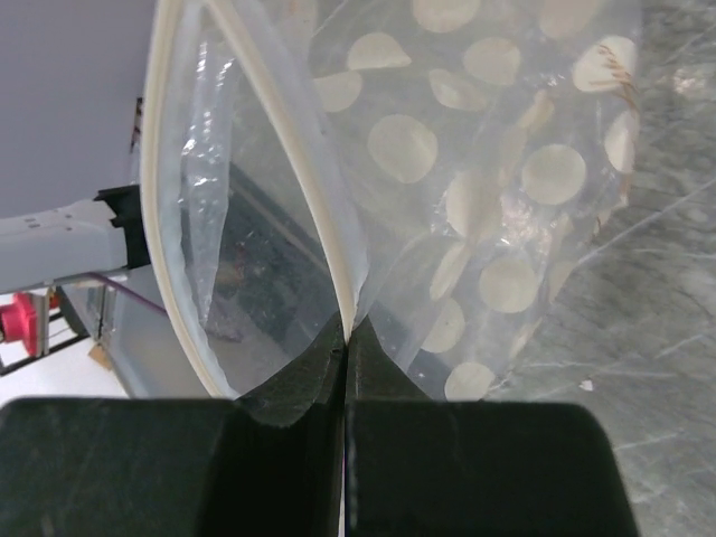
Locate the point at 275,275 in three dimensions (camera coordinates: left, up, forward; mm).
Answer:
(104, -11, 507)

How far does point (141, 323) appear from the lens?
0.81 m

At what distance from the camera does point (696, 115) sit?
9.86 inches

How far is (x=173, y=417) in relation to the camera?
3.3 cm

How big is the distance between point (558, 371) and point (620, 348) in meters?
0.05

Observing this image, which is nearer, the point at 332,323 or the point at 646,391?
the point at 332,323

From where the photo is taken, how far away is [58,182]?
0.67 m

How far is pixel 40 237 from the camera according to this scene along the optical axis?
1.274 ft

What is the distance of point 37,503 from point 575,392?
13.64 inches

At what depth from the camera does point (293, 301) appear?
0.49 meters

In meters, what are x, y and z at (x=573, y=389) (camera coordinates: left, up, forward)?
(-0.151, -0.090, 0.320)

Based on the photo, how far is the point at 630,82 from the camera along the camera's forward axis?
0.26 m

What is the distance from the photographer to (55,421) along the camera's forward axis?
0.108 ft

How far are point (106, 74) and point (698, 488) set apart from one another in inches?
31.66

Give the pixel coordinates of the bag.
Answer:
(492, 167)

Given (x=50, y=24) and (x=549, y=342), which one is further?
(x=50, y=24)

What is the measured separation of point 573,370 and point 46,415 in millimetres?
340

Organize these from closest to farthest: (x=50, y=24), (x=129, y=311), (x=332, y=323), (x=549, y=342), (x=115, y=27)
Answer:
(x=332, y=323)
(x=549, y=342)
(x=50, y=24)
(x=115, y=27)
(x=129, y=311)
